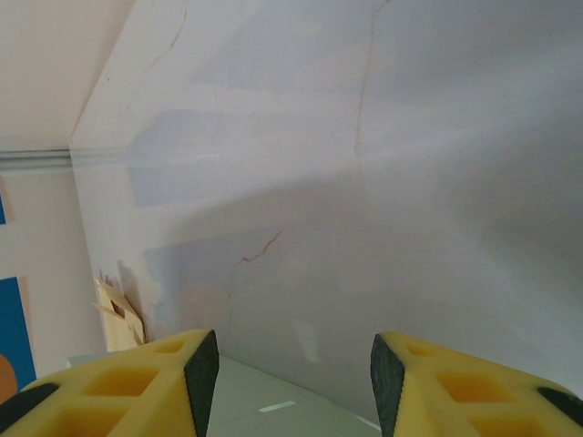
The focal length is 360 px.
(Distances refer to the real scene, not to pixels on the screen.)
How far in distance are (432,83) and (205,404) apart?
0.373 feet

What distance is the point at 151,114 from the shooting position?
32.0 centimetres

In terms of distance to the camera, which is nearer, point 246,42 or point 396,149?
point 396,149

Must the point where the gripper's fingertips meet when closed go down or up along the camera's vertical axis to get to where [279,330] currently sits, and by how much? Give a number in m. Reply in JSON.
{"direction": "down", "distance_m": 0.032}

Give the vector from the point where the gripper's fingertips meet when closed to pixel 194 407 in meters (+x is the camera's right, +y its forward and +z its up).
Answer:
(-0.022, -0.018, -0.007)

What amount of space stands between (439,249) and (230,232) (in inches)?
5.81

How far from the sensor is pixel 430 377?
0.07 meters

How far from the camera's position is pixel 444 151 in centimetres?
11.5

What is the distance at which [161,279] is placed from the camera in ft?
1.22

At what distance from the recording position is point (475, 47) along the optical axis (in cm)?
10.2

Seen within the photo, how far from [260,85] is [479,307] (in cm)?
14.3

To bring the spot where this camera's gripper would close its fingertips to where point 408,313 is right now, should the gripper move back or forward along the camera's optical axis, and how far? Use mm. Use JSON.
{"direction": "forward", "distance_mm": 41}

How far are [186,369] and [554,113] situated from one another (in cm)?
10.6

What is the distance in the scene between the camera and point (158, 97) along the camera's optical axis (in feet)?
0.98

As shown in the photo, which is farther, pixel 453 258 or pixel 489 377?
pixel 453 258

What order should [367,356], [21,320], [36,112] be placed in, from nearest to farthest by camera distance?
[367,356]
[36,112]
[21,320]

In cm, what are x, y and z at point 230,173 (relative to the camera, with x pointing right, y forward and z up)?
(-3.7, 22.4, 2.8)

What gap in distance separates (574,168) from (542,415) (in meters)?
0.06

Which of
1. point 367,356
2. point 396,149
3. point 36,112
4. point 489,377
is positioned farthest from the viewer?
point 36,112

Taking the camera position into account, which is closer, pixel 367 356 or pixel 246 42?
pixel 367 356

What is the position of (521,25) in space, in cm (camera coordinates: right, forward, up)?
(6.1, 9.3, 5.1)

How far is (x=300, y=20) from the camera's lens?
0.16 metres

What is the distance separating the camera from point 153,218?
0.36 m

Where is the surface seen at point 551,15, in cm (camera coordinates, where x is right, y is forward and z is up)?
(6.5, 8.8, 5.0)

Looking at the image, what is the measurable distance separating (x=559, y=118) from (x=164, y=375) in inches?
4.30

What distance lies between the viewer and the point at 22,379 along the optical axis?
709 mm

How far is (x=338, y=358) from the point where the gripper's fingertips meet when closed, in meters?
0.09
